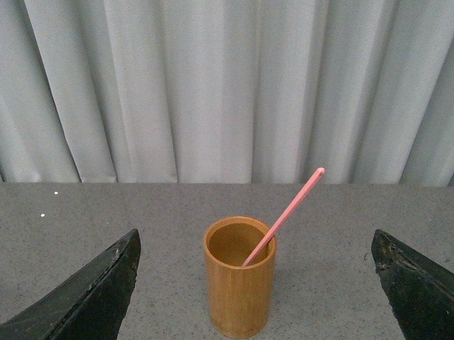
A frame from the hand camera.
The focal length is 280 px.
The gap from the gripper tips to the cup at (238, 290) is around 21.7 cm.
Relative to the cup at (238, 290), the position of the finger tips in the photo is higher.
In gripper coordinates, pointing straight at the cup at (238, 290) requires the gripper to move down.
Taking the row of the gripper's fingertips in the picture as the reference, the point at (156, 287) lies below it.
